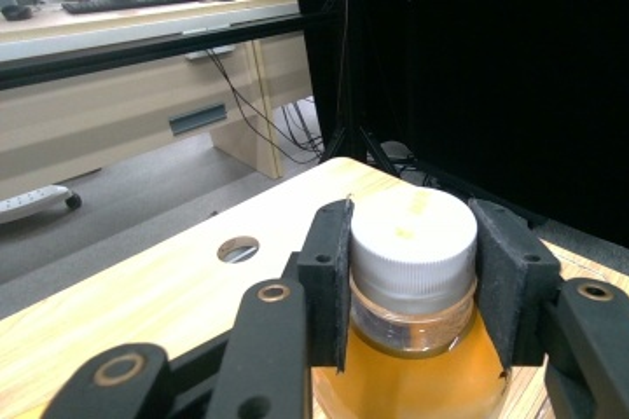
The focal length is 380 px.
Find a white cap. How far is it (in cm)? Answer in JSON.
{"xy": [413, 245], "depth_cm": 8.0}
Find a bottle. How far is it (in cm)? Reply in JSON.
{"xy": [425, 370], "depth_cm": 8.0}
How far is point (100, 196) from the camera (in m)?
1.658
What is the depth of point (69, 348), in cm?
34.6
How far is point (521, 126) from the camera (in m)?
1.234
